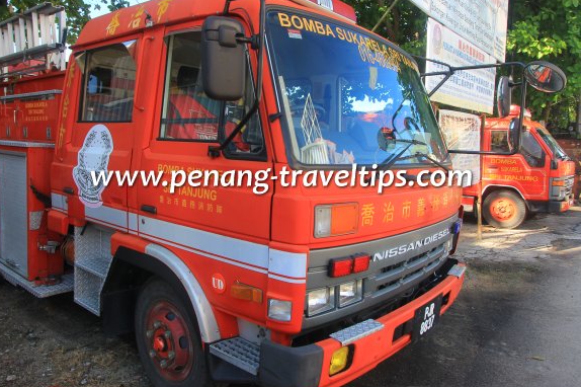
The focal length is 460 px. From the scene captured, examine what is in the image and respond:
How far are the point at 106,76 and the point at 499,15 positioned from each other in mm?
7612

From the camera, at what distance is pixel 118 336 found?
153 inches

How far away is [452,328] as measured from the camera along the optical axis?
172 inches

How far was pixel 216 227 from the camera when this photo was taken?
8.24 ft

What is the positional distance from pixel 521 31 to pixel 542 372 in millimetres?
7671

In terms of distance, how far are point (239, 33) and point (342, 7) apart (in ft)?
6.58

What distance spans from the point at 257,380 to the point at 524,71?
3.24 metres

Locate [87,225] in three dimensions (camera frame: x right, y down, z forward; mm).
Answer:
(-1530, 239, 3471)

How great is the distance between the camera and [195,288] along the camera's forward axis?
2558mm

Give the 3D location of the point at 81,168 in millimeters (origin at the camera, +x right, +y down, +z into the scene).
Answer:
(-1555, -185, 3411)

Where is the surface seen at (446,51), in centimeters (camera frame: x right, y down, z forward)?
(210, -191, 620)

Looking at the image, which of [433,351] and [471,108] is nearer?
[433,351]

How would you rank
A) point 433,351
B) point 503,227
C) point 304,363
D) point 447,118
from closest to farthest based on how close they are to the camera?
1. point 304,363
2. point 433,351
3. point 447,118
4. point 503,227

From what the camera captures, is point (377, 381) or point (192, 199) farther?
point (377, 381)

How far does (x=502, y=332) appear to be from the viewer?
171 inches

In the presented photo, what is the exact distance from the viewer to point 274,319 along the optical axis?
224 centimetres

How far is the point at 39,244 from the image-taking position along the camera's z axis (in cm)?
394

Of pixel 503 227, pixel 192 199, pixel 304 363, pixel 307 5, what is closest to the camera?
pixel 304 363

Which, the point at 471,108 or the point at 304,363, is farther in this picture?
the point at 471,108

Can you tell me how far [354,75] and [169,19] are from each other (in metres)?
1.18

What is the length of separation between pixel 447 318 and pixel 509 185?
5788mm

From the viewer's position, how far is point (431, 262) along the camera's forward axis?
3288 millimetres

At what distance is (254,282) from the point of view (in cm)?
233
